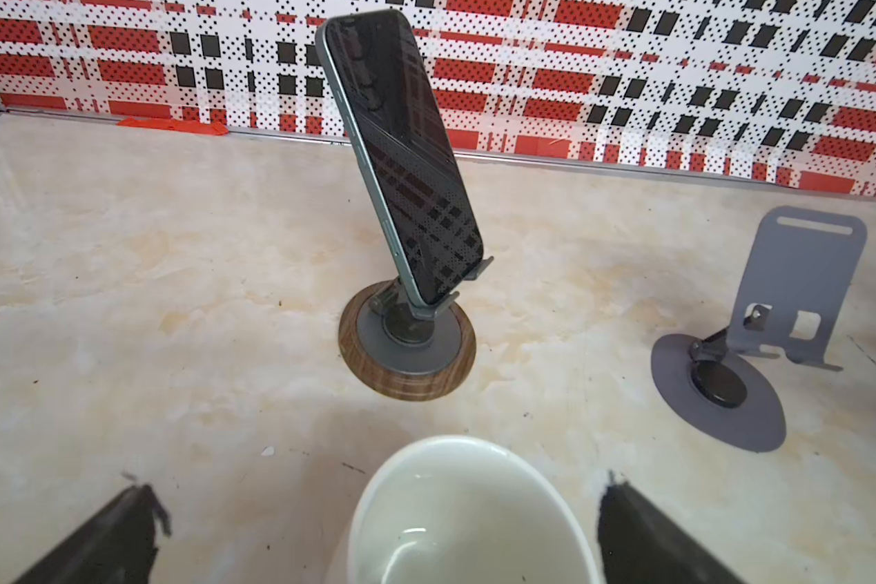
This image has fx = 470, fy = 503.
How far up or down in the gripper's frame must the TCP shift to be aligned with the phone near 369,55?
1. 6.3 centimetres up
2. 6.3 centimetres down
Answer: 1. 6.3 centimetres up
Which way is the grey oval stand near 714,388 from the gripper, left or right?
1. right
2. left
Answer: 1. right
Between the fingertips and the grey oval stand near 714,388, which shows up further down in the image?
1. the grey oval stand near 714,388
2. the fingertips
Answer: 2. the fingertips
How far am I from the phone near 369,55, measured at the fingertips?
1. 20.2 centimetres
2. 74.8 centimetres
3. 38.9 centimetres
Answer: 1. 20.2 centimetres
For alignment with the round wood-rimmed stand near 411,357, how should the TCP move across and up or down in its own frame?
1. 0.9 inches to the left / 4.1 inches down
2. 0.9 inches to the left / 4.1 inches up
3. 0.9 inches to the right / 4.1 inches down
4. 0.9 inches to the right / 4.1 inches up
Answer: 3. 0.9 inches to the right / 4.1 inches down
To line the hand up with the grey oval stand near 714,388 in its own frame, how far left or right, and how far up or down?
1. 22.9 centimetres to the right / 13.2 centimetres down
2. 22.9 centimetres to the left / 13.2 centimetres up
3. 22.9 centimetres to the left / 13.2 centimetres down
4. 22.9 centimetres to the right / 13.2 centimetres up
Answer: 1. 22.9 centimetres to the right / 13.2 centimetres down
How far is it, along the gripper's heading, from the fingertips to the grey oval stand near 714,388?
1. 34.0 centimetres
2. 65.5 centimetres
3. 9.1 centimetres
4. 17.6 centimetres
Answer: 4. 17.6 centimetres
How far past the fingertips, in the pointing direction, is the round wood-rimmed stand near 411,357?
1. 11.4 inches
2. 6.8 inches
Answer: 2. 6.8 inches
